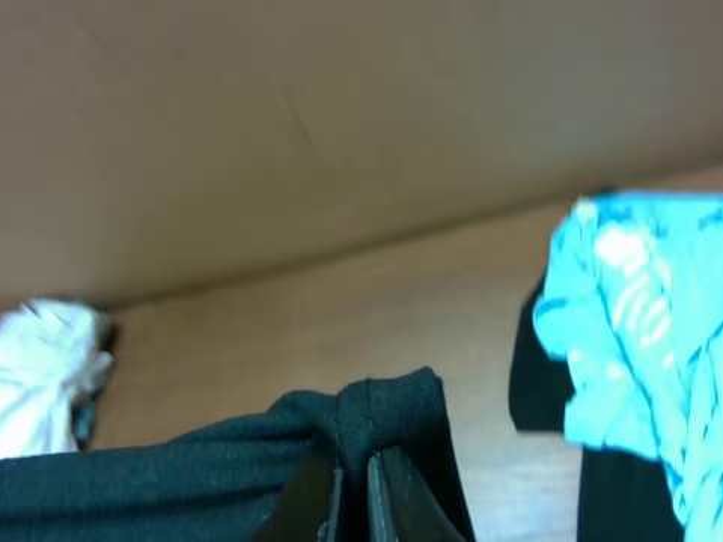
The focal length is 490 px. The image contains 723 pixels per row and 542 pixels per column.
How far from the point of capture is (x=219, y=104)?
1.807ft

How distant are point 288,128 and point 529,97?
29.6 cm

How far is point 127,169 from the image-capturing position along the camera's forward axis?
61.9 cm

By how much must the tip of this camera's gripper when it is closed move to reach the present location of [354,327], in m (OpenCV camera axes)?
(-0.009, 0.051, 0.648)

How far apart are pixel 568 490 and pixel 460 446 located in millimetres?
126

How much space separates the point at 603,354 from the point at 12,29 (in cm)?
71.4

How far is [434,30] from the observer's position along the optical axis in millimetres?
507

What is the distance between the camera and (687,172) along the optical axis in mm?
724

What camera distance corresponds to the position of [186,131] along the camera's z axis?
22.79 inches

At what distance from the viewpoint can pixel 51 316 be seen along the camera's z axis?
33.49 inches

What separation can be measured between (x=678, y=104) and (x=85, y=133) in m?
0.74

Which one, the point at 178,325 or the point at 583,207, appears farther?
the point at 178,325

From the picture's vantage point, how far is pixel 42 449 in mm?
718

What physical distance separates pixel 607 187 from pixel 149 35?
662 mm

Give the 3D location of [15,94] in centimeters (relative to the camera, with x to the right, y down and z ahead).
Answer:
(-36.6, -18.7, 50.7)

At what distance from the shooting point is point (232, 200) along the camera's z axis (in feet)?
2.28

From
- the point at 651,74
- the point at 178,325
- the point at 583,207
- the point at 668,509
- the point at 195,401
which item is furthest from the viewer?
the point at 178,325

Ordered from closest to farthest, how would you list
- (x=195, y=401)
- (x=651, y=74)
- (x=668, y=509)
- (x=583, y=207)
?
(x=668, y=509) → (x=651, y=74) → (x=583, y=207) → (x=195, y=401)

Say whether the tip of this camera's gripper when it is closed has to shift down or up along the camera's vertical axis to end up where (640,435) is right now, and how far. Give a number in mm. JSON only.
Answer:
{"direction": "down", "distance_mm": 144}

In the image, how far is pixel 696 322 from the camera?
566 mm

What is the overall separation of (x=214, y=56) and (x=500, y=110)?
34.4cm

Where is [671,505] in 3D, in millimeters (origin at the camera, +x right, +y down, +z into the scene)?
(311, 236, 492)

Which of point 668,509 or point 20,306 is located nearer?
point 668,509

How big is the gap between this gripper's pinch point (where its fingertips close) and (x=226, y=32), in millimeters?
489

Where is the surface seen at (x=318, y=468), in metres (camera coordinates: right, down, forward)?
(-0.006, 0.029, 0.071)

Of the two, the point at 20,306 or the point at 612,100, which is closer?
the point at 612,100

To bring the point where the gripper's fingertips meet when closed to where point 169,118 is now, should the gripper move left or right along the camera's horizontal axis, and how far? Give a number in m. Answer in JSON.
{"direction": "left", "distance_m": 0.221}
